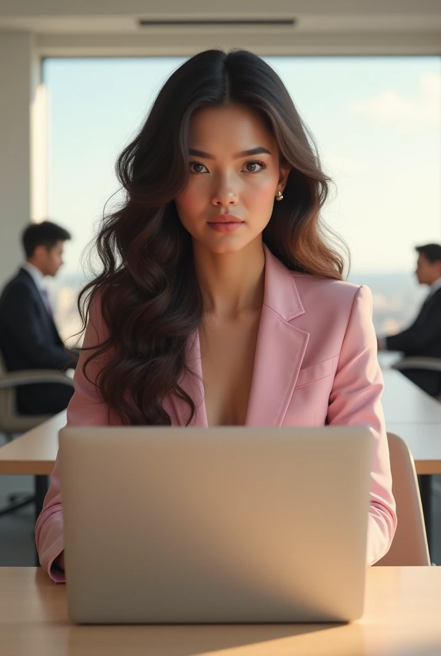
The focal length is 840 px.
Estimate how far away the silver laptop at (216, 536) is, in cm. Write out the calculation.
Edge pixels: (63, 521), (368, 521)
True span ≈ 32.2 cm
Apparent span = 368 - 63 = 305 px
Distance from the camera = focal length * true span / apparent span = 840 * 32.2 / 305 = 88.7 cm
